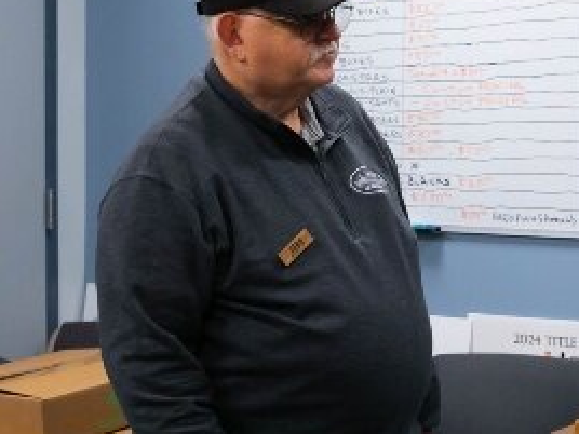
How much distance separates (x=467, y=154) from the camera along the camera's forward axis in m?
3.49

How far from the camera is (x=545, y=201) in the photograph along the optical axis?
3.35 m

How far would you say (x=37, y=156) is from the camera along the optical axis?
13.8 feet

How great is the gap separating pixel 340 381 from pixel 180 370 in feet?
0.72

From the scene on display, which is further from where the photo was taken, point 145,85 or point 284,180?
point 145,85

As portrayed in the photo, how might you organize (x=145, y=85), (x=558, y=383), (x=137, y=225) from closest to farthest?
(x=137, y=225) < (x=558, y=383) < (x=145, y=85)

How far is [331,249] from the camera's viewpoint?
196 centimetres

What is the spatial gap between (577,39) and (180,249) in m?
1.69

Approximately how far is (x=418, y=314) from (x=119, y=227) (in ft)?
1.51

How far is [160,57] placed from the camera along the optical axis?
4149 mm

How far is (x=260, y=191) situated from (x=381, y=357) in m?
0.29

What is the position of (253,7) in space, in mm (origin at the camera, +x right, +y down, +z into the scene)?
(-47, -284, 1931)

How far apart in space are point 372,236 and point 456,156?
5.00ft

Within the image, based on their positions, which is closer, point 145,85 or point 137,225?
point 137,225

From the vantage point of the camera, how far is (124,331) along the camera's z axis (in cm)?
190

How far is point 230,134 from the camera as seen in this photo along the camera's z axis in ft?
6.42

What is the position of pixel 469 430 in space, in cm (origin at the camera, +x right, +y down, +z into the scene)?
(42, 50, 326)

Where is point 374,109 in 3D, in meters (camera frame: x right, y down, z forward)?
(0.22, -0.28, 3.68)

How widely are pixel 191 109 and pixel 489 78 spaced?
1612mm

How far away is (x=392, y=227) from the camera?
208 centimetres

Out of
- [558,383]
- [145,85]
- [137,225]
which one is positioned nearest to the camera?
[137,225]

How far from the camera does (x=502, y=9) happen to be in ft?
11.2
